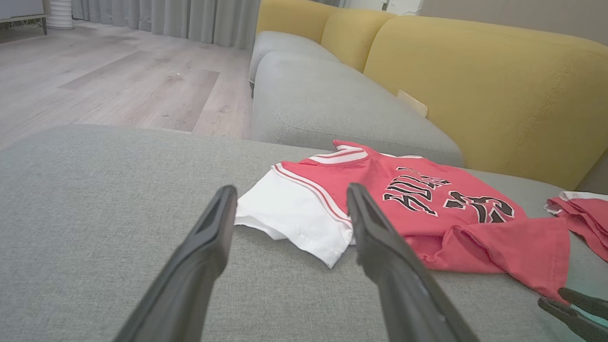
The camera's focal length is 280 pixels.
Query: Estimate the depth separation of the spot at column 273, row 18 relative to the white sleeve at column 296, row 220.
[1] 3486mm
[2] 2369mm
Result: 2
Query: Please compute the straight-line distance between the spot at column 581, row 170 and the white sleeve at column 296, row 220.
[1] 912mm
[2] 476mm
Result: 1
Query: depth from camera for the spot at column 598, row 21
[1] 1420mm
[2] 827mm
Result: 2
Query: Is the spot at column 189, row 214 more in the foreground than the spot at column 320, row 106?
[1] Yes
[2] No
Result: 1
